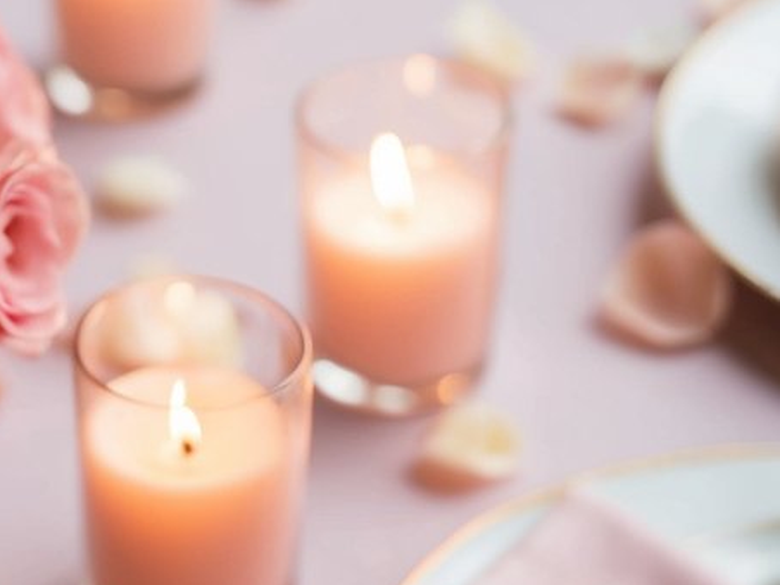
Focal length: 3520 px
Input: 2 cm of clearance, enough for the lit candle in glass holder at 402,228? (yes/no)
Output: No
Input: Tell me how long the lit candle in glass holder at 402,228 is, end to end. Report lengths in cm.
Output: ~9.6 cm
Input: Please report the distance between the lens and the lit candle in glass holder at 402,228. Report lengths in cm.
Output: ~93.5 cm
